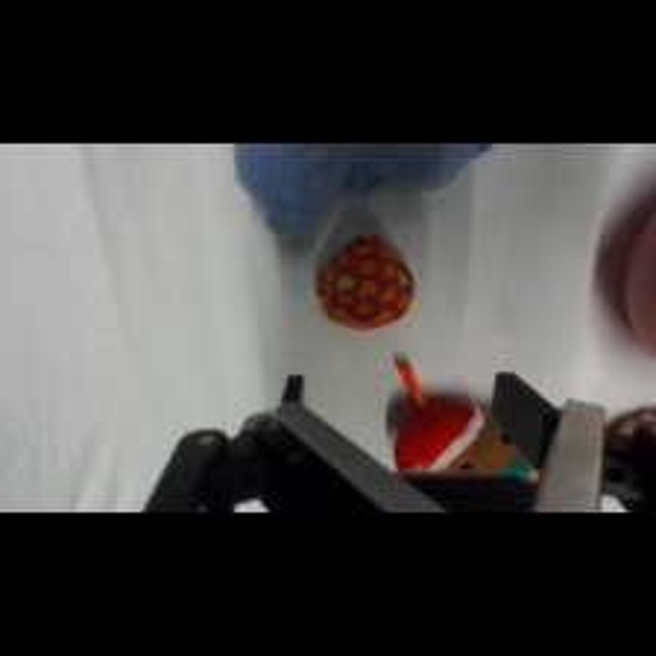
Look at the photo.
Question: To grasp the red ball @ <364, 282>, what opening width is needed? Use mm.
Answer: roughly 60 mm

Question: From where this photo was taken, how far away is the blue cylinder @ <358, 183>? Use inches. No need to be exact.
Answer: About 9 in.

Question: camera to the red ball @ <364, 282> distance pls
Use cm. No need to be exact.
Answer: Looks like 22 cm.

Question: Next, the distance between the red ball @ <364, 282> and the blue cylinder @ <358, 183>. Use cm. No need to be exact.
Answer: It comes to 6 cm.

